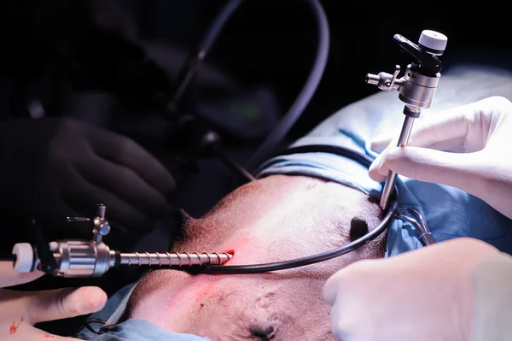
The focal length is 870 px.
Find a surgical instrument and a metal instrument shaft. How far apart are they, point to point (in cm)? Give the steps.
Surgical instrument: pixel (100, 255), depth ≈ 51.7 cm
Metal instrument shaft: pixel (171, 259), depth ≈ 55.9 cm
Offset across the image ≈ 3.8 cm
Depth offset = 55.9 - 51.7 = 4.2 cm
Distance = √(offset across the image² + depth offset²) = √(3.8² + 4.2²) = 5.7 cm
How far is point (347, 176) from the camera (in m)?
0.636
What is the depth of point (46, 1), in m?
0.824
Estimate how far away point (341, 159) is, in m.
0.654
